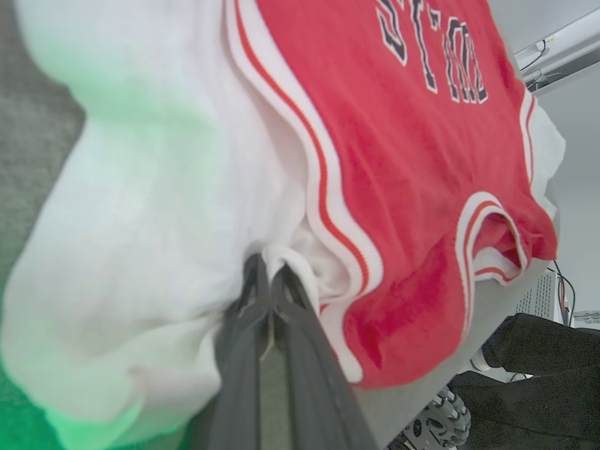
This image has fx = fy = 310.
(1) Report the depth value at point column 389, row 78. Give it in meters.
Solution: The depth is 0.151 m.
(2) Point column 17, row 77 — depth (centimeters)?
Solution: The camera is 5.8 cm from point column 17, row 77.
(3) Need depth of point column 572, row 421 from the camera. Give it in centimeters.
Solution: Maybe 45.1 cm.
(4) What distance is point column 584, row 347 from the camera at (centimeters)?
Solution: The camera is 84.5 cm from point column 584, row 347.
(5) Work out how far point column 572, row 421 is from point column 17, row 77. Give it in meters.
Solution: About 0.668 m, straight-line.
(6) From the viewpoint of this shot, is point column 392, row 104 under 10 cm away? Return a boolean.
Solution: False
